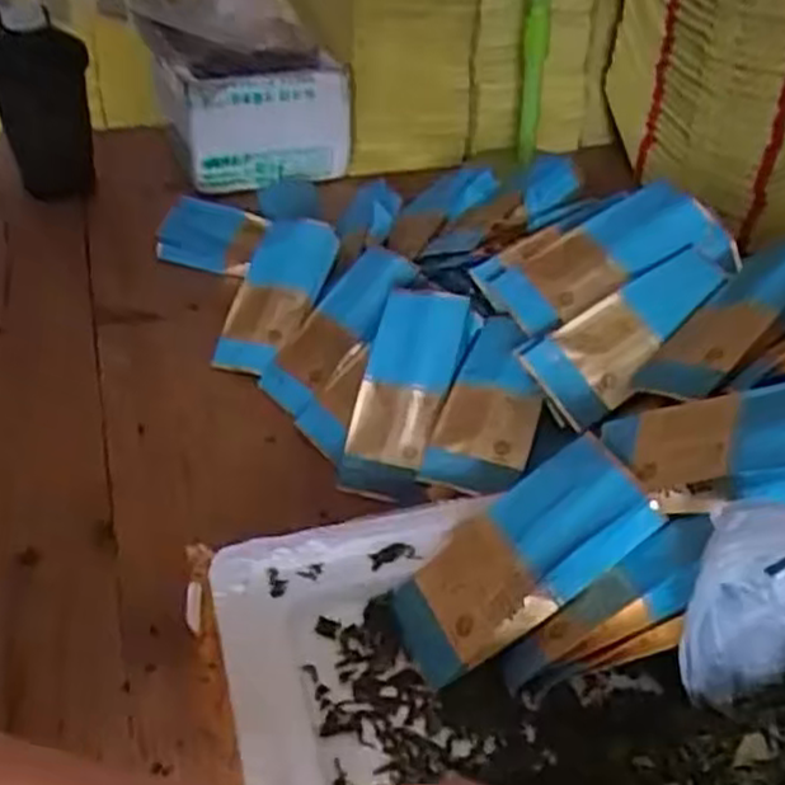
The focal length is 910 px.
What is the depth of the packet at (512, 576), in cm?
41.2
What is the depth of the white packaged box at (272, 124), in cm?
81.8
